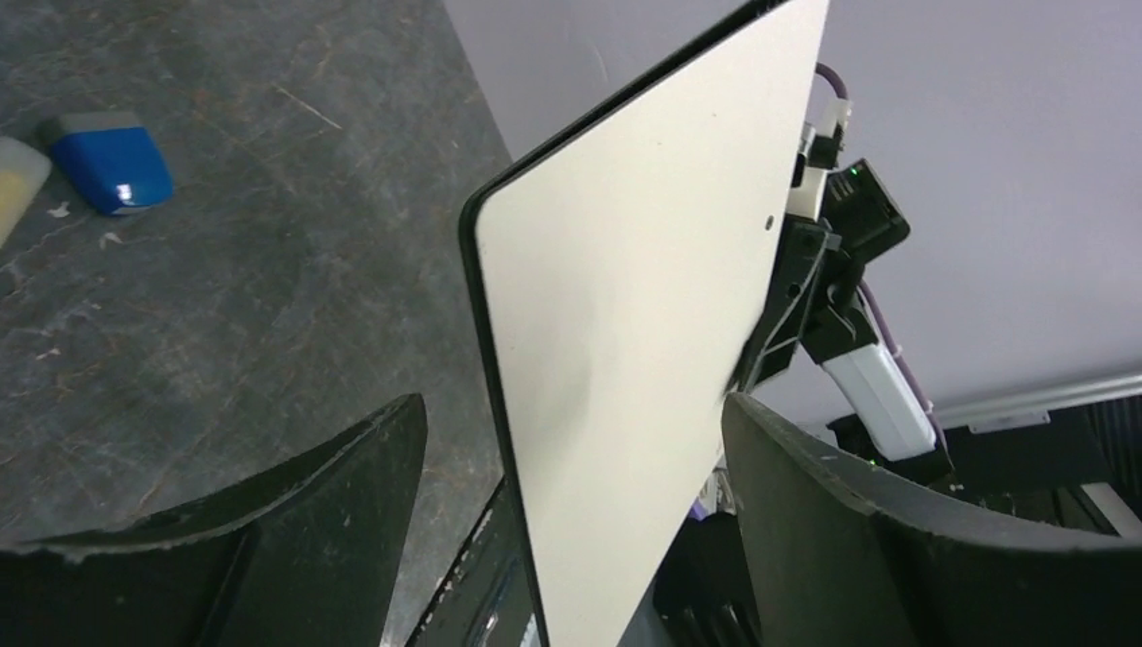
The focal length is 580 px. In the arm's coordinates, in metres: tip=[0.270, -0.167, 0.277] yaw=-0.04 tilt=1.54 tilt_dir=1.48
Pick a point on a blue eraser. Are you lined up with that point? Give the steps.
Blue eraser: at (115, 162)
Spot straight below the gripper: (542, 406)
Offset right in the picture ~ -0.063 m
Offset up in the picture ~ 0.183 m
Picture right, in the arm's axes = (cos(yaw), sin(yaw)) = (cos(-0.04), sin(-0.04)) = (0.999, -0.040)
Picture up, in the arm's axes = (-sin(yaw), cos(yaw)) = (0.040, 0.999)
Move = offset right * picture right + offset up * picture up = -0.063 * (0.999, -0.040) + 0.183 * (0.040, 0.999) = (-0.056, 0.185) m
New position = tip + move = (0.270, -0.167) + (-0.056, 0.185) = (0.214, 0.018) m
Distance to move = sqrt((-0.056)**2 + 0.185**2) = 0.193 m
Lined up (within 0.02 m)? 0.193 >= 0.02, so no
